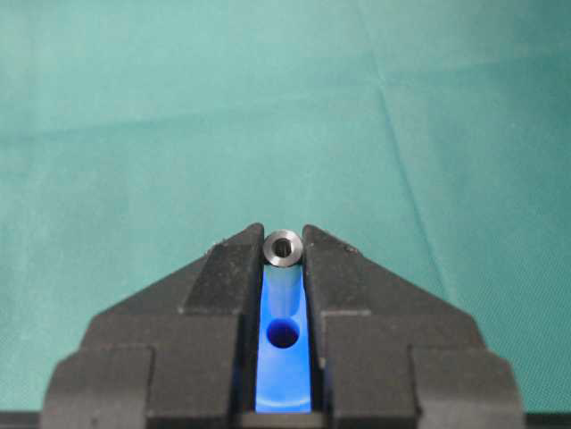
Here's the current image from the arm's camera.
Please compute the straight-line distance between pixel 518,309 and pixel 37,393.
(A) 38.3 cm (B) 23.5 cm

(B)

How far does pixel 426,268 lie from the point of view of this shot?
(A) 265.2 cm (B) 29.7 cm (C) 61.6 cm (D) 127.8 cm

(B)

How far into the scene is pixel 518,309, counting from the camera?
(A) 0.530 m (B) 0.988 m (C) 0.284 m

(C)

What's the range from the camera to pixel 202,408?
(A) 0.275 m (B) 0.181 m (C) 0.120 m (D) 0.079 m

(D)

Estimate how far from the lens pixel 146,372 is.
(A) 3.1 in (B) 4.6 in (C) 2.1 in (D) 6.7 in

(A)

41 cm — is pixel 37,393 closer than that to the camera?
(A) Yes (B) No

(A)

